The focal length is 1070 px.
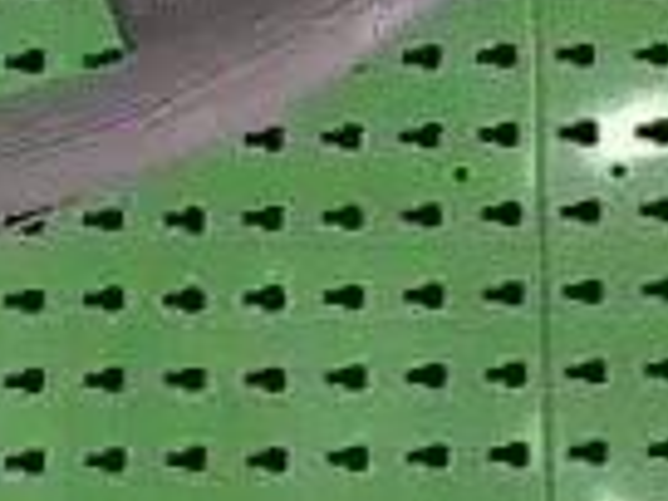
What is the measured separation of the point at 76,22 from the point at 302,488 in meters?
0.324

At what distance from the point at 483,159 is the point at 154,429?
0.265m

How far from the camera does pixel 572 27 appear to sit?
2.194 feet

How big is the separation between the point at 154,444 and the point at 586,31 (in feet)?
1.230

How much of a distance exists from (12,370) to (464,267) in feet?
0.943

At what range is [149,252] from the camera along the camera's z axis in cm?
66.2

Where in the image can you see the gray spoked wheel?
(81, 135)

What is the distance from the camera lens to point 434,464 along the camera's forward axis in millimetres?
681

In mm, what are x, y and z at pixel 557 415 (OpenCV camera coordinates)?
(138, 102, 669)

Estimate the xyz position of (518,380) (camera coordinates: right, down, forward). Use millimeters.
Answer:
(115, 81, 675)

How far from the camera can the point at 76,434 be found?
0.661 meters

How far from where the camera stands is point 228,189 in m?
0.663

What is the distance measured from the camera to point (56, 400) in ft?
2.168

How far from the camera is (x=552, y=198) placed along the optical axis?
2.196ft

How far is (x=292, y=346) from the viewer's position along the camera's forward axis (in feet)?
2.181
